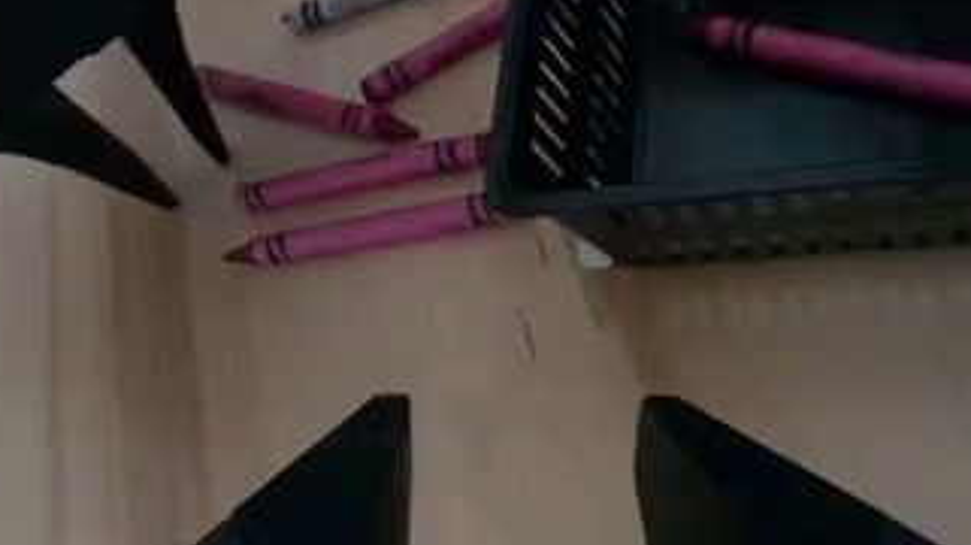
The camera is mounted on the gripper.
Input: How far forward, along the gripper's axis, is the pink crayon at (400, 165) from the tips of the jaws? Answer in centimeters.
Output: 16.7 cm
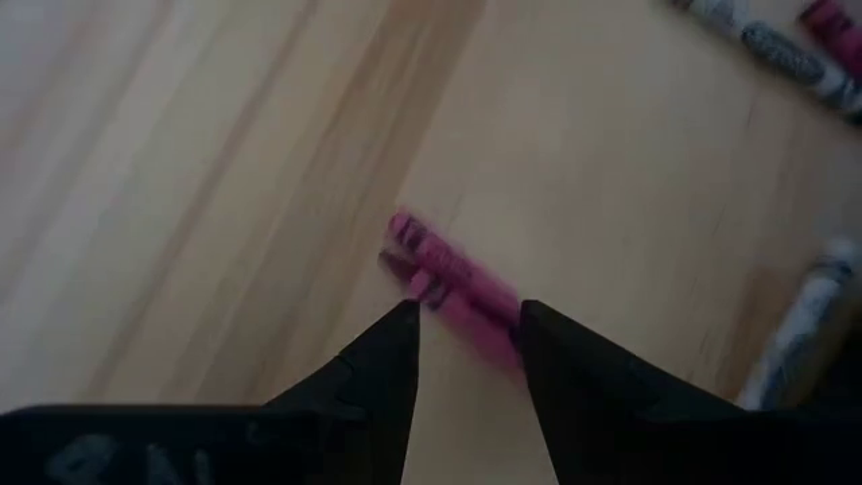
Input: How far forward, along the gripper's axis, is the pink-magenta crayon at (433, 251) from the tips of the jaws? Answer in centimeters.
Output: 2.1 cm
